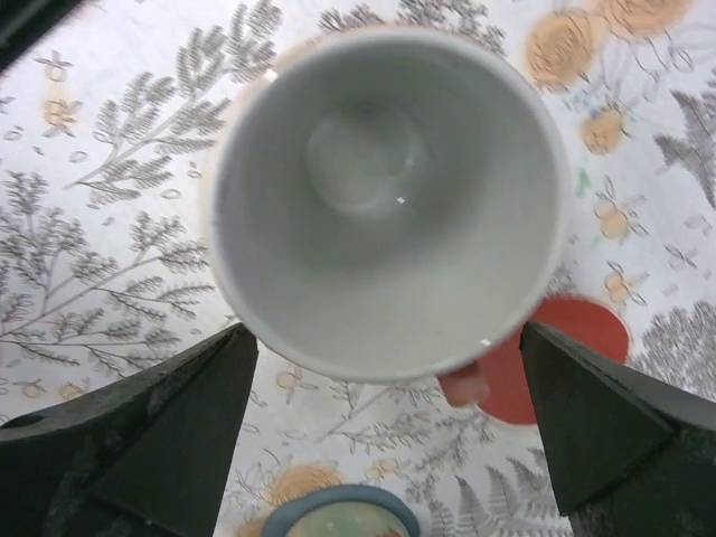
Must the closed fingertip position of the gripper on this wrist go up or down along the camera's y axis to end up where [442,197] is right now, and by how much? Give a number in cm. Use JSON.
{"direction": "up", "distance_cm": 4.6}

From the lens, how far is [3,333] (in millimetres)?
224

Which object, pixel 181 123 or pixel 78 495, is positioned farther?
pixel 181 123

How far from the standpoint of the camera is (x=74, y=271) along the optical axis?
21.5 centimetres

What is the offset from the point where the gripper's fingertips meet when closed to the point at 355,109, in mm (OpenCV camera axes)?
(-10, -80, 35)

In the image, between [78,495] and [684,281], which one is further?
[684,281]

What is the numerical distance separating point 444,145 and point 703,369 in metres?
0.202

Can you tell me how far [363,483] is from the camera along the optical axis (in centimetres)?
26.5

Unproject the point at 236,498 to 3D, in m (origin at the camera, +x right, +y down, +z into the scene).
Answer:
(-0.066, 0.125, 0.264)

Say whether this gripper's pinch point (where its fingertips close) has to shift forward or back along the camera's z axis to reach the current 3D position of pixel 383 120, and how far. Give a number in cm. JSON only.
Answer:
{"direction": "forward", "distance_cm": 3.7}

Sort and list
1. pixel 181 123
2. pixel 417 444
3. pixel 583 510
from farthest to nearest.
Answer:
pixel 417 444, pixel 181 123, pixel 583 510

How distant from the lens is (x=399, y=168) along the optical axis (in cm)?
19.3

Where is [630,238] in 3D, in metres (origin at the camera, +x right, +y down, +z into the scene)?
(0.129, -0.014, 0.221)

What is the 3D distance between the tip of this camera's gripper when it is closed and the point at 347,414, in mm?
115

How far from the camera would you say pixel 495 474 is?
0.268m

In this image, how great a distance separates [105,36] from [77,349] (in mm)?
135

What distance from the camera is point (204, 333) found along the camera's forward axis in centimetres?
22.8

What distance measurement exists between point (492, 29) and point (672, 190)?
0.112 meters

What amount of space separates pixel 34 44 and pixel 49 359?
0.134m

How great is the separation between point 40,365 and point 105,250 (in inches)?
2.67

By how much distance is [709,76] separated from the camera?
0.642 feet

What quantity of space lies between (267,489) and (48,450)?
22.2 centimetres

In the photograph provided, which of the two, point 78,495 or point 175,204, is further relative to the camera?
point 175,204

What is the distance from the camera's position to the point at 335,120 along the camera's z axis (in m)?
0.186

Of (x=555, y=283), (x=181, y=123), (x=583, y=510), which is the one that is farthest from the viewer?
(x=555, y=283)

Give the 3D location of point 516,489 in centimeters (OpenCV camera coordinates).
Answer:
(9.2, 12.8, 27.3)

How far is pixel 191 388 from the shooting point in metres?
0.106
